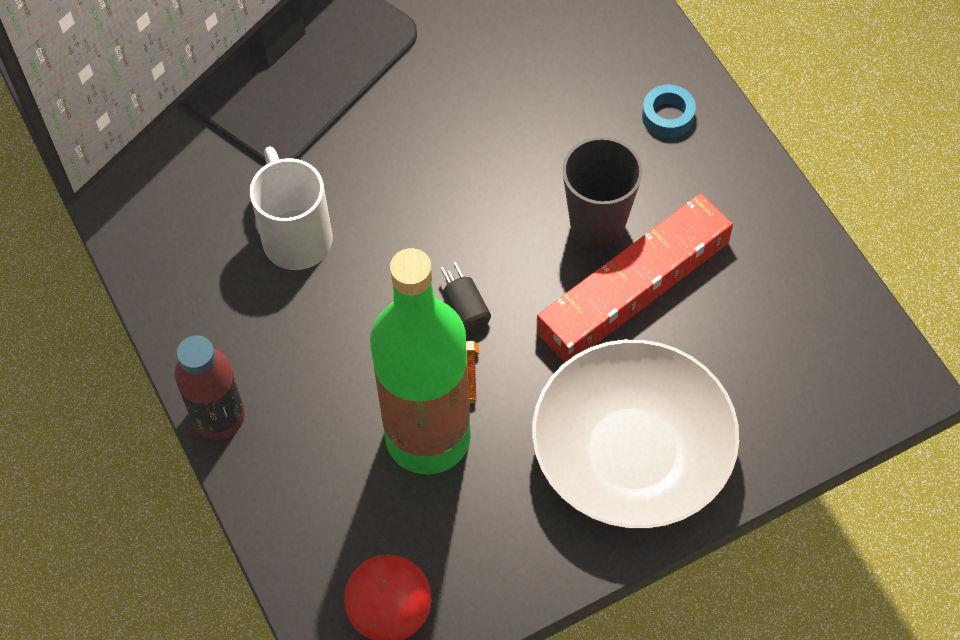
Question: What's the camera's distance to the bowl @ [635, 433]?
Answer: around 1.49 m

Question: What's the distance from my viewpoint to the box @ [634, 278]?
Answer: around 1.53 m

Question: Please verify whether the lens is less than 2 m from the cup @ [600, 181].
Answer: yes

